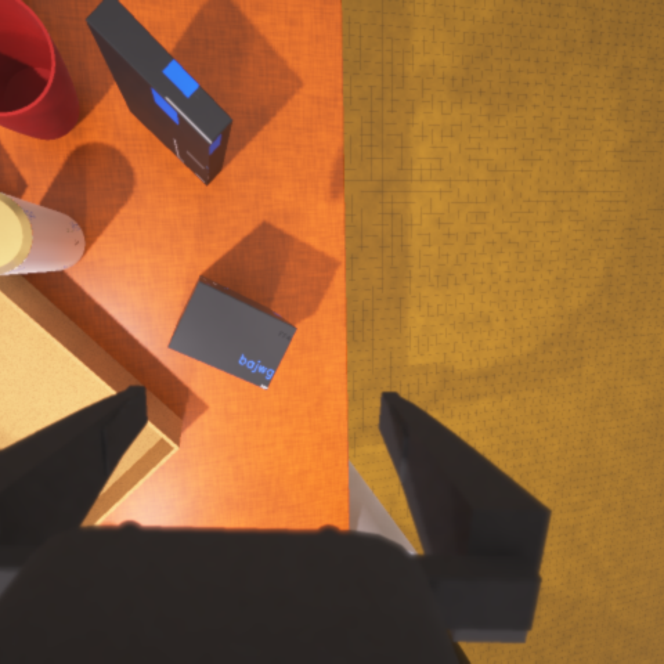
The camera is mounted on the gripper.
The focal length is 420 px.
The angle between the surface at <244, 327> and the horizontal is 0°.
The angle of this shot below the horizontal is 70°.
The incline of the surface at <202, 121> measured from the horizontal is 0°.
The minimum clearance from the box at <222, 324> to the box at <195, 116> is 3.3 inches.
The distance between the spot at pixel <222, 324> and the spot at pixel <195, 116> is 5.2 inches.
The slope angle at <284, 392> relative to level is 0°.
